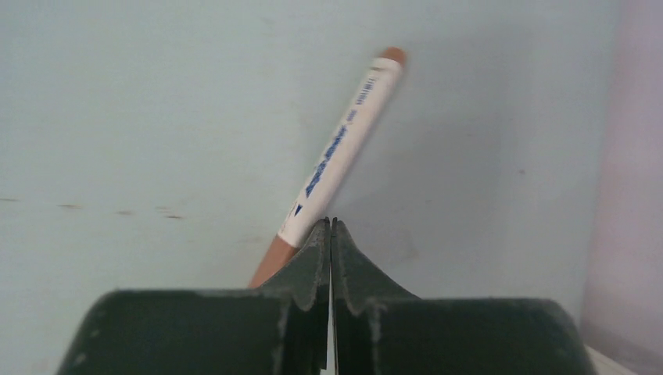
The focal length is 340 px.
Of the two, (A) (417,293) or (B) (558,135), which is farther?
(B) (558,135)

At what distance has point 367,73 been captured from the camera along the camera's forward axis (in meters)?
0.144

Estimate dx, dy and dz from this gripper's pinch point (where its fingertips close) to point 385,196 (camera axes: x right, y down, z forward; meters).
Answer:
(0.026, -0.013, 0.013)

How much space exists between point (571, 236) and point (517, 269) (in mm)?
57

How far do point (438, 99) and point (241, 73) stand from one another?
94 millimetres

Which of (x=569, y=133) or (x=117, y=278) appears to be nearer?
(x=117, y=278)

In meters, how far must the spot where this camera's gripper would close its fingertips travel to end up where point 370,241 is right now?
0.026

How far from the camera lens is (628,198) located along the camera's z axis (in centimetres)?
23.6

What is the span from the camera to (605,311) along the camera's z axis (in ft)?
0.874

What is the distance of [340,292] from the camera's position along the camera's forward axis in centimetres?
7.3

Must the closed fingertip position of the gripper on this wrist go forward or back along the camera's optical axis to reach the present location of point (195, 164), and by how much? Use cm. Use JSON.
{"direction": "back", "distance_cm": 2.7}

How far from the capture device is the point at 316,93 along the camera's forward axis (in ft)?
0.448

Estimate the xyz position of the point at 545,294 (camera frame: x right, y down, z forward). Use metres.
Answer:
(0.155, 0.078, 0.245)

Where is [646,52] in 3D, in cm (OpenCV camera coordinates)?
(19.8, -8.6, 21.3)

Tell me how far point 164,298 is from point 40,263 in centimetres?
10.9

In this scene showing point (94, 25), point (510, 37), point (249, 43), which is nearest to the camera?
point (94, 25)

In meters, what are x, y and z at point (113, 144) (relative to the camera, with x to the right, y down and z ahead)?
(-0.073, -0.014, 0.110)

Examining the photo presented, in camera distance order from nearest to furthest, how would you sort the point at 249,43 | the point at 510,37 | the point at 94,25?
the point at 94,25, the point at 249,43, the point at 510,37

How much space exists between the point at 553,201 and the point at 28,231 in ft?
0.890

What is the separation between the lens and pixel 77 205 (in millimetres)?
109

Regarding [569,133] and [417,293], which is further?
[569,133]

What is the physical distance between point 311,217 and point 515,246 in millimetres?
150

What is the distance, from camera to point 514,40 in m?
0.178

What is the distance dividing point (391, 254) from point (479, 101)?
92 millimetres

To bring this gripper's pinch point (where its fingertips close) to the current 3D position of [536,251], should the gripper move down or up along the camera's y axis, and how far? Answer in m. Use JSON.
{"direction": "down", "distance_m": 0.027}

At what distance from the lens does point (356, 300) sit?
67mm

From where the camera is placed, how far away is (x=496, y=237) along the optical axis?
20.7cm
